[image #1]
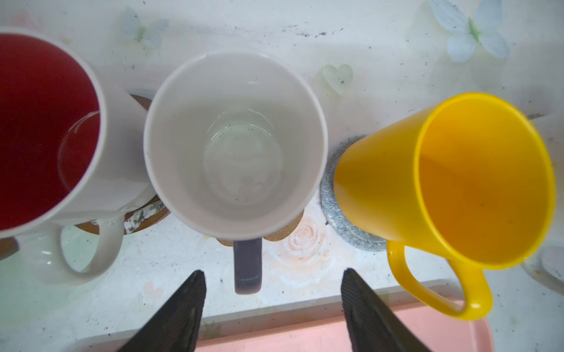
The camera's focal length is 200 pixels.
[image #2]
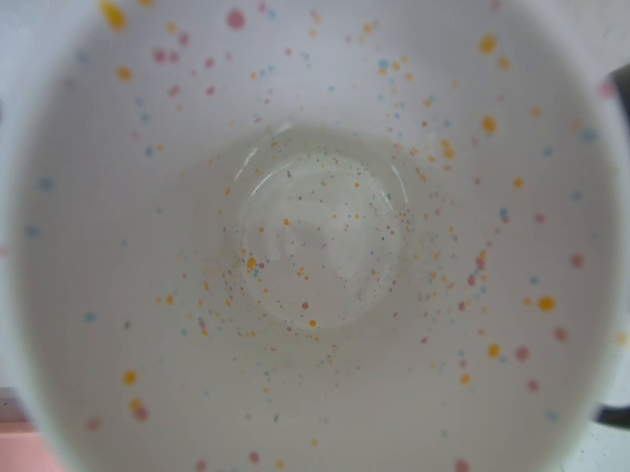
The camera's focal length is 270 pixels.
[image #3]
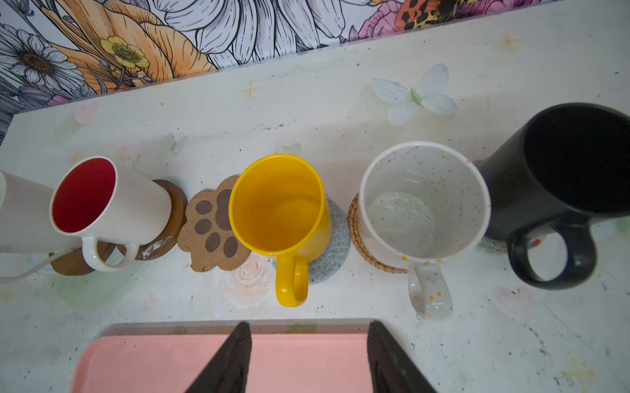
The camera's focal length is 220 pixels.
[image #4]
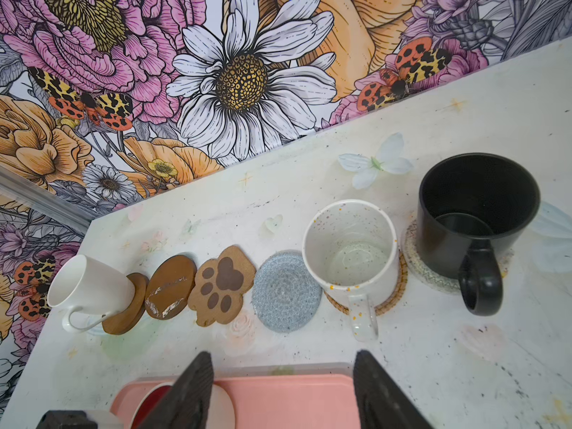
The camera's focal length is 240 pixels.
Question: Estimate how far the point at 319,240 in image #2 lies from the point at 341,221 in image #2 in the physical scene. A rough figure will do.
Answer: 15 mm

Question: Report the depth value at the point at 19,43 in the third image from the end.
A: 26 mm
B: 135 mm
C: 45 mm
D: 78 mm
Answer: B

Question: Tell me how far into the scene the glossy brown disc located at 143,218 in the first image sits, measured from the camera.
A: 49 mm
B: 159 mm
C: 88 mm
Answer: B

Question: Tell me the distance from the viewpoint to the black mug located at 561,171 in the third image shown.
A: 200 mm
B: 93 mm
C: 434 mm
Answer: A

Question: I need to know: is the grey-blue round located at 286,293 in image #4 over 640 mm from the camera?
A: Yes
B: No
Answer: B

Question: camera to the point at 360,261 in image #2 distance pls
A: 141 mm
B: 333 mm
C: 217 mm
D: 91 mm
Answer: A

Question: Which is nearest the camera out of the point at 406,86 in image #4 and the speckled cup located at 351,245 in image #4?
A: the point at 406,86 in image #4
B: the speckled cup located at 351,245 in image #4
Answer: B

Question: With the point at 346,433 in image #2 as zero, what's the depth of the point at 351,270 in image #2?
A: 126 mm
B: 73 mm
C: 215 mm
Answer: B

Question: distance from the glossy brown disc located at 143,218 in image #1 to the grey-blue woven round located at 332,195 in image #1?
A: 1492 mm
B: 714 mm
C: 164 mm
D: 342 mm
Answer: C

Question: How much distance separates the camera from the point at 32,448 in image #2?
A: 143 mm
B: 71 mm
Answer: A

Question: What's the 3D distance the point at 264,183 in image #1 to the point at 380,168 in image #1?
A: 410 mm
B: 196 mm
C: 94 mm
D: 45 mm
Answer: C

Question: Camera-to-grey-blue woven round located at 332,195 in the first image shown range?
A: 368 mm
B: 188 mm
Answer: B

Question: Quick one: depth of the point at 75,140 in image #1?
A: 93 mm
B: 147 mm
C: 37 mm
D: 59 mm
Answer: B

